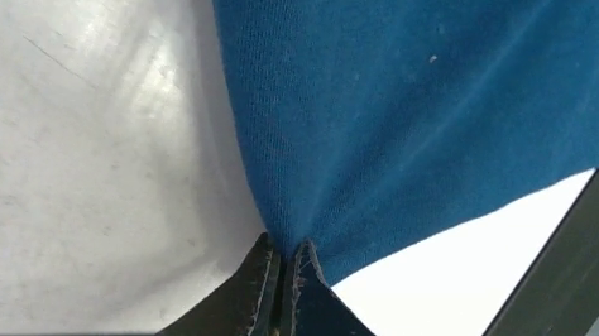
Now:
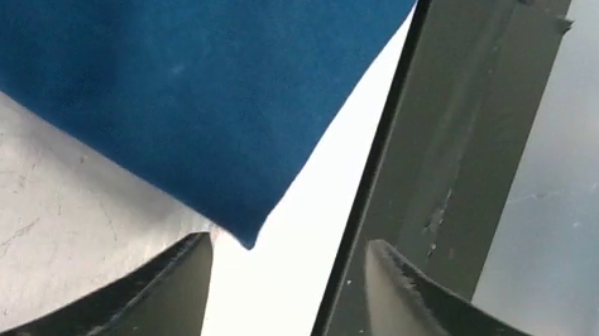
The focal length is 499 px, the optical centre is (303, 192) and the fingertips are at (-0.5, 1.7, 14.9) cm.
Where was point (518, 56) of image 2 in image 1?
out of view
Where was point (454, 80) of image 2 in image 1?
[585, 243]
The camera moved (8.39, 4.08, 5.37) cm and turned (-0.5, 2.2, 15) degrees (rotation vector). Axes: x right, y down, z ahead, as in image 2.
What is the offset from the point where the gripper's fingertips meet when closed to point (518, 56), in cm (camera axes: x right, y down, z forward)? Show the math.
In image 1: out of view, so can't triangulate
Depth by eye ≈ 28.1 cm
Right of the camera ≈ 12.3 cm
Down from the camera ≈ -7.8 cm
Offset = (right, down, depth) − fingertips = (12.3, -7.8, 28.1) − (-0.5, 1.7, 14.9) = (12.8, -9.5, 13.2) cm
Would the fingertips close on that exact spot? no
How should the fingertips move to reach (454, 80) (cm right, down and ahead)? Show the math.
In image 1: (585, 243)
Lens distortion: small
With the camera's turn undone = (585, 243) rotated by (0.5, -2.2, -15) degrees = (563, 167)
Shift in x = 563 − 454 = 109 px
Pixels from centre = 563 − 303 = 260 px
Depth = (focal length × move right − pixels from centre × move ahead) / shift = (499 × 8.39 − 260 × 5.37) / 109 = (4186.61 − 1396.2) / 109 = 2790.41 / 109 = 25.6 cm
Right of the camera = (x − centre x) × depth / focal length = (454 − 303) × 25.6 / 499 = 7.7 cm
Down from the camera = (y − centre y) × depth / focal length = (80 − 192) × 25.6 / 499 = -5.7 cm
Offset = (right, down, depth) − fingertips = (7.7, -5.7, 25.6) − (-0.5, 1.7, 14.9) = (8.2, -7.4, 10.7) cm
Would the fingertips close on that exact spot? no
